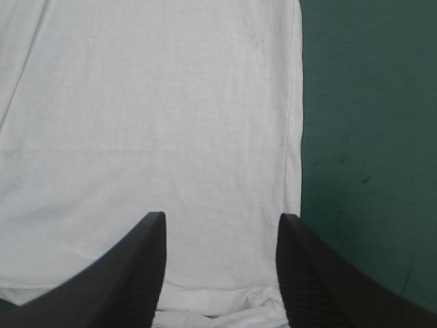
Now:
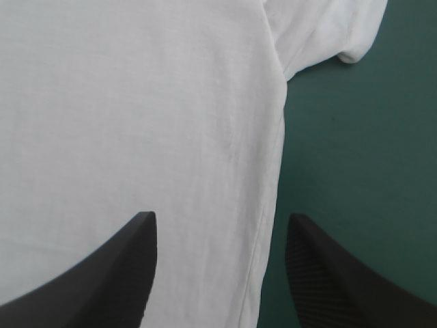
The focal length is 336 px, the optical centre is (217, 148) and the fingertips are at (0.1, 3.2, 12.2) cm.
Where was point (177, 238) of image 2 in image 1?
[221, 121]
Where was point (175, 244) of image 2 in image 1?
[220, 127]
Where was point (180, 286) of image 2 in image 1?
[229, 161]
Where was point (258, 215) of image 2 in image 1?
[288, 83]
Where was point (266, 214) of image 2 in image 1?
[295, 80]
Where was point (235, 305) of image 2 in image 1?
[279, 167]
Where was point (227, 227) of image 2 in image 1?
[263, 104]
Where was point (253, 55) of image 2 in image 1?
out of view
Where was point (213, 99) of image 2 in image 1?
[237, 2]
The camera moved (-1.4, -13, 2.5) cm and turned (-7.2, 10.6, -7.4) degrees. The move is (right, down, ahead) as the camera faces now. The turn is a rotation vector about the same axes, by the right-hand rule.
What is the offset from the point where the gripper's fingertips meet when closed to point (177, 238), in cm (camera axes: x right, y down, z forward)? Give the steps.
Same point in image 1: (221, 121)
Lens distortion: small
With the camera's turn undone = (221, 121) rotated by (7.2, -10.6, 7.4) degrees = (164, 74)
Parallax in y = 74 - 238 = -164 px
Pixels from centre = 74 - 148 = -74 px
Depth = (focal length · move down - pixels from centre · move ahead) / parallax = (336 · (-13) - (-74) · 2.5) / (-164) = (-4368 - (-185)) / (-164) = -4183 / (-164) = 25.5 cm
Right of the camera = (x - centre x) · depth / focal length = (177 - 217) · 25.5 / 336 = -3.0 cm
Down from the camera = (y - centre y) · depth / focal length = (238 - 148) · 25.5 / 336 = 6.8 cm
From the fingertips = (right, down, depth) - fingertips = (-3.0, 6.8, 25.5) - (0.1, 3.2, 12.2) = (-3.1, 3.6, 13.3) cm
Between the fingers? no
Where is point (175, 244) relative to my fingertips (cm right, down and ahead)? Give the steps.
Same point in image 1: (220, 127)
Lens distortion: small
With the camera's turn undone = (220, 127) rotated by (7.2, -10.6, 7.4) degrees = (162, 80)
Parallax in y = 80 - 244 = -164 px
Pixels from centre = 80 - 148 = -68 px
Depth = (focal length · move down - pixels from centre · move ahead) / parallax = (336 · (-13) - (-68) · 2.5) / (-164) = (-4368 - (-170)) / (-164) = -4198 / (-164) = 25.6 cm
Right of the camera = (x - centre x) · depth / focal length = (175 - 217) · 25.6 / 336 = -3.2 cm
Down from the camera = (y - centre y) · depth / focal length = (244 - 148) · 25.6 / 336 = 7.3 cm
From the fingertips = (right, down, depth) - fingertips = (-3.2, 7.3, 25.6) - (0.1, 3.2, 12.2) = (-3.3, 4.1, 13.4) cm
Between the fingers? no
